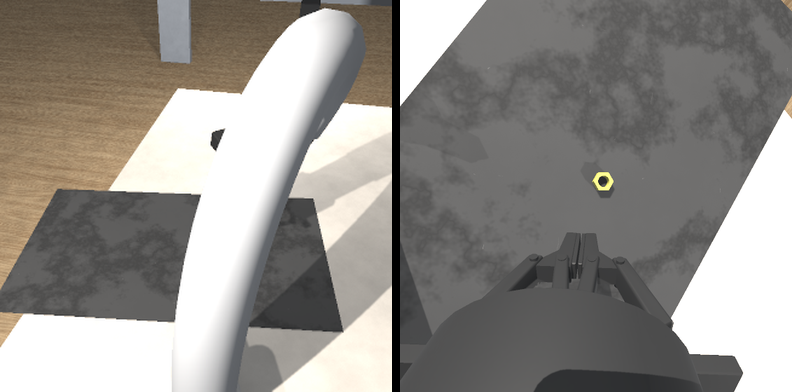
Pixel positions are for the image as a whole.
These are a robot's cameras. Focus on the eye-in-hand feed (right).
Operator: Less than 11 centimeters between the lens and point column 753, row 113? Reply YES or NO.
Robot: NO
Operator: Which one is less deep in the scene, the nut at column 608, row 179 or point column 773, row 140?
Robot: the nut at column 608, row 179
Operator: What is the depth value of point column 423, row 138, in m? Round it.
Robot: 0.18 meters
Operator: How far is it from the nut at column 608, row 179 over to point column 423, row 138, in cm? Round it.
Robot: 16 centimeters
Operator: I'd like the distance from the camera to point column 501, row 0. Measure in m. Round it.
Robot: 0.19 meters
